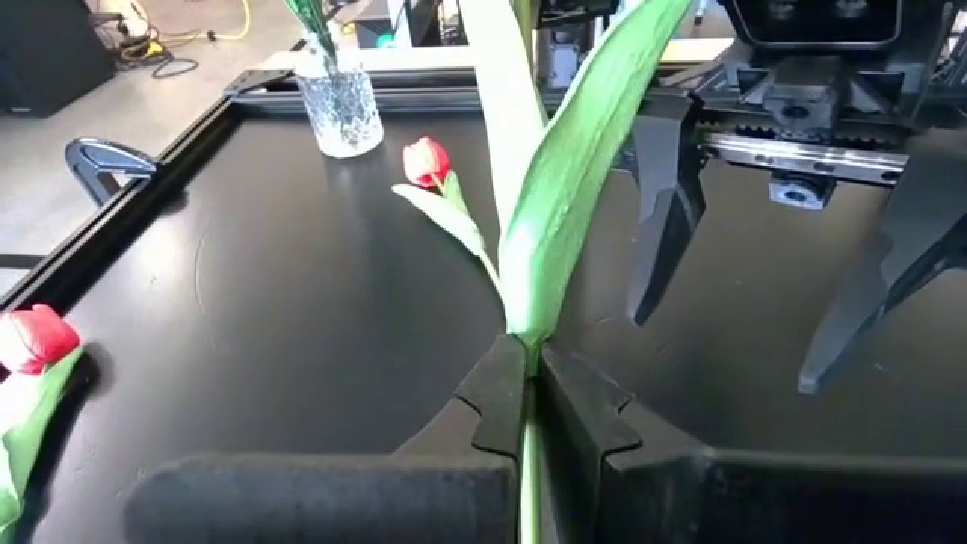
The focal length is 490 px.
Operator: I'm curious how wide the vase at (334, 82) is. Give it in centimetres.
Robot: 6.0 centimetres
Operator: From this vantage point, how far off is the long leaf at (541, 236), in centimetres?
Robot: 10.0 centimetres
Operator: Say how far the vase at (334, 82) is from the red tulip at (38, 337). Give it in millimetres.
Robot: 277 millimetres
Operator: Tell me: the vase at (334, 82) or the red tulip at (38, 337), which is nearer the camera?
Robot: the red tulip
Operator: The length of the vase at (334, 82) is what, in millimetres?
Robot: 92 millimetres
